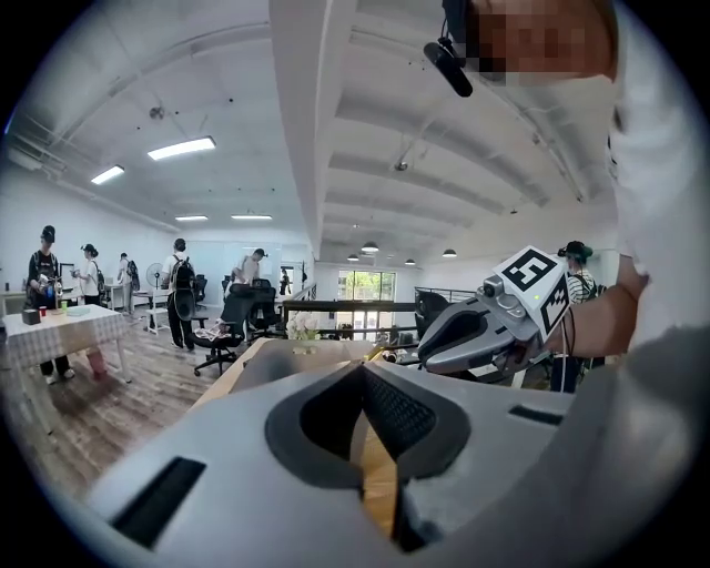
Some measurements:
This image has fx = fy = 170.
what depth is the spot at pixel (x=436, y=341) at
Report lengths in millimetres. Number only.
192
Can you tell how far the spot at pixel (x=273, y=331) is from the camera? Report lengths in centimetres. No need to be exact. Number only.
312
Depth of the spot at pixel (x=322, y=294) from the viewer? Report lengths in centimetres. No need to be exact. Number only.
546
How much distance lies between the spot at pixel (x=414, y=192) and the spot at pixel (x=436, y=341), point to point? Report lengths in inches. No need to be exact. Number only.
194
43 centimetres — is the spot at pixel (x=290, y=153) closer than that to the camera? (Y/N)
N
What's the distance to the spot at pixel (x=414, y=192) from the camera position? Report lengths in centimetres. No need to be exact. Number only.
415
